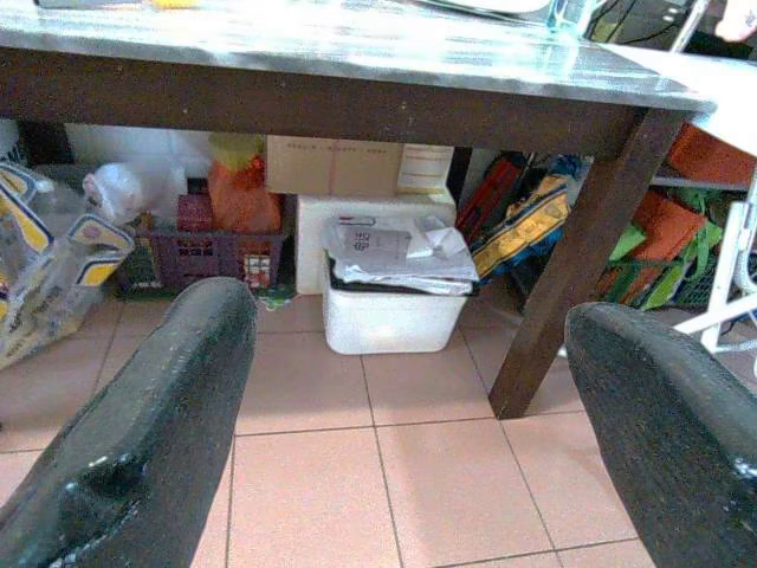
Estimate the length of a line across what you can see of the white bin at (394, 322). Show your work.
True size ~ 30.4 cm
Endpoints: (322, 305), (450, 336)
Size in pixels = sqrt((450 - 322)**2 + (336 - 305)**2) = 132 px
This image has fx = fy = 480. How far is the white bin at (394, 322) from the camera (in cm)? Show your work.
Depth = focal length * true size / size in pixels = 480 * 30.4 / 132 = 110.5 cm
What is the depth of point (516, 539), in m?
0.83
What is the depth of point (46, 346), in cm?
99.4
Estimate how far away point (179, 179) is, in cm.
108.5
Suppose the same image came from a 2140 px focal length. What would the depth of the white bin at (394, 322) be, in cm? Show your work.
Depth = focal length * true size / size in pixels = 2140 * 30.4 / 132 = 492.8 cm
